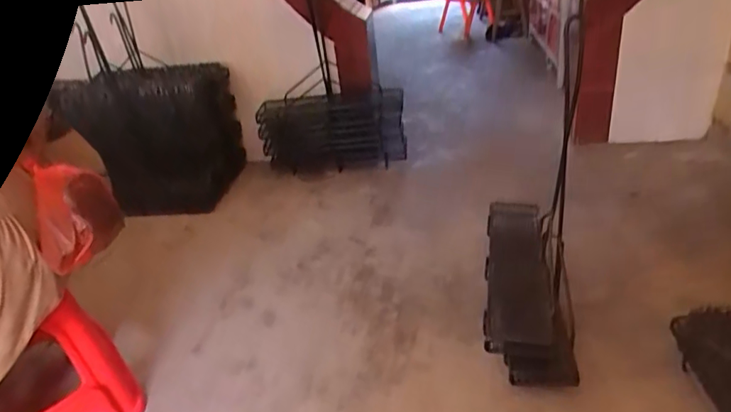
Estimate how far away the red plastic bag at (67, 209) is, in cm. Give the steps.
Edge pixels: (32, 159), (56, 273)
Real size ≈ 21.2 cm
Size in the image = √((56 - 32)² + (273 - 159)²) = 116 px
Focal length ≈ 530 px
Depth = focal length × real size / size in the image = 530 × 21.2 / 116 = 96.9 cm
